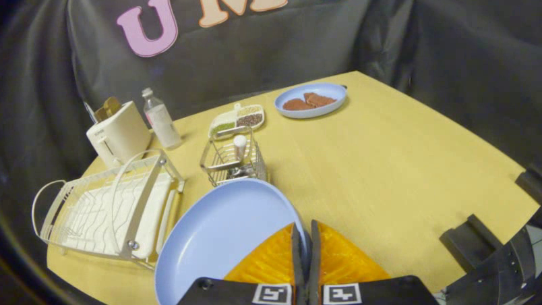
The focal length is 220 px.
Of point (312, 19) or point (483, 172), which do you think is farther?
point (312, 19)

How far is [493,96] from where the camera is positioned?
0.475m

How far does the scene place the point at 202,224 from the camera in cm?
24.5

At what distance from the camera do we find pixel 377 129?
43.4 centimetres

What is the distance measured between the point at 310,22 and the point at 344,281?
37.81 inches

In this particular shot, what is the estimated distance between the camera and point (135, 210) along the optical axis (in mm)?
262

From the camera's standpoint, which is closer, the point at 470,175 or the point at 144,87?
the point at 470,175

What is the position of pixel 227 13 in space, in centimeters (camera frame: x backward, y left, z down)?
(-73.0, 21.1, -64.6)

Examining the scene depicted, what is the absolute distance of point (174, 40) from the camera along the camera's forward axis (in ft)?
2.586

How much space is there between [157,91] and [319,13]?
83.3 centimetres

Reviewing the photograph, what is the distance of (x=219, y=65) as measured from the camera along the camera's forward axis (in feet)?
2.845

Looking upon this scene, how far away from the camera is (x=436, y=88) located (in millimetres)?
762

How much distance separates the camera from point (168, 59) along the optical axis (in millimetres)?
837

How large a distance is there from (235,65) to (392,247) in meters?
0.908

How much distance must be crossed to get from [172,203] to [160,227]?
7.6 centimetres

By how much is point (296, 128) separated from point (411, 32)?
2.744 feet

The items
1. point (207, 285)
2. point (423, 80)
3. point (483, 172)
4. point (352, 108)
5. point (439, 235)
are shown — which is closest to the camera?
point (207, 285)

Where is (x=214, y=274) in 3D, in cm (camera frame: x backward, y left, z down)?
(-18.8, 6.4, 14.2)

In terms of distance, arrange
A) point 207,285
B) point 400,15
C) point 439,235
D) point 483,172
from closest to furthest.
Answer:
point 207,285, point 439,235, point 483,172, point 400,15

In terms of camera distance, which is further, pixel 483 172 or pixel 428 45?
pixel 428 45

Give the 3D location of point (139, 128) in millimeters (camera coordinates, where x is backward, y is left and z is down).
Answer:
(-672, 467, -84)

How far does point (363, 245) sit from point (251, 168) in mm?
211

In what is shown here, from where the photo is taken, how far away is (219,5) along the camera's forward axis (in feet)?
2.321
